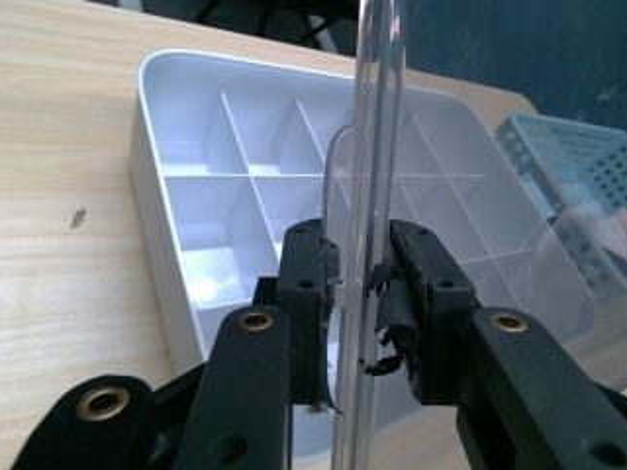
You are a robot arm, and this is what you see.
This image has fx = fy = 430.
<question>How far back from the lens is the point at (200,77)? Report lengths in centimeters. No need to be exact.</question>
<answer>Looks like 28 cm.</answer>
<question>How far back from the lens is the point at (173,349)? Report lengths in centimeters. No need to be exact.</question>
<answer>Looks like 23 cm.</answer>
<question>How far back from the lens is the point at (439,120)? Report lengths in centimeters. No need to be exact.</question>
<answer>Looks like 14 cm.</answer>
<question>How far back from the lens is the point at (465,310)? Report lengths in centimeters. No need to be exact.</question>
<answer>Looks like 8 cm.</answer>
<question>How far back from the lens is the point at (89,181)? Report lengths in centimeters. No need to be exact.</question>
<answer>Looks like 28 cm.</answer>
